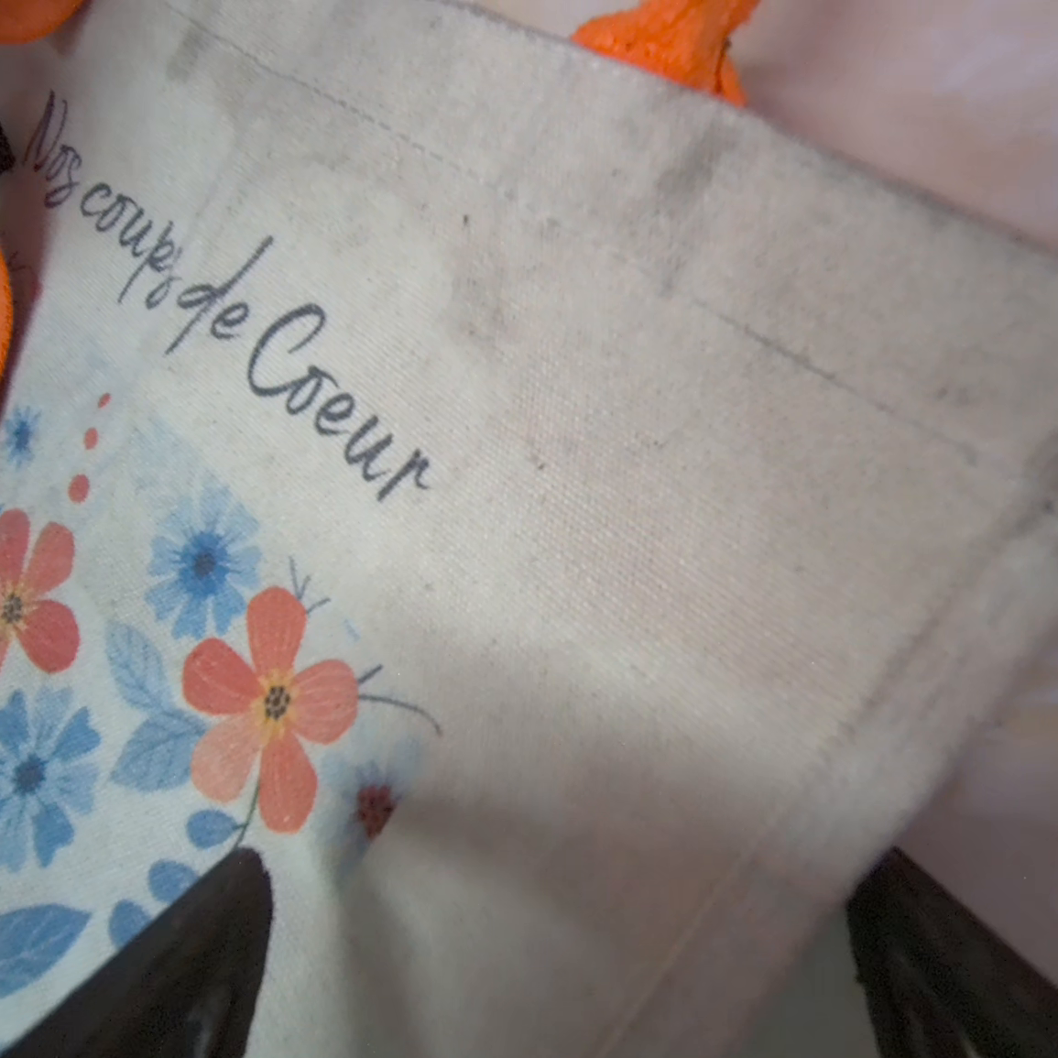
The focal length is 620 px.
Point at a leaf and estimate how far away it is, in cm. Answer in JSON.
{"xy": [22, 941], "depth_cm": 12.7}
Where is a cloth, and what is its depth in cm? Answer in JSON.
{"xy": [559, 478], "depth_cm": 9.8}
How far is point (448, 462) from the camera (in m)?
0.107
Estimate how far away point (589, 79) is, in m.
0.097
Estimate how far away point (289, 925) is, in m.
0.108
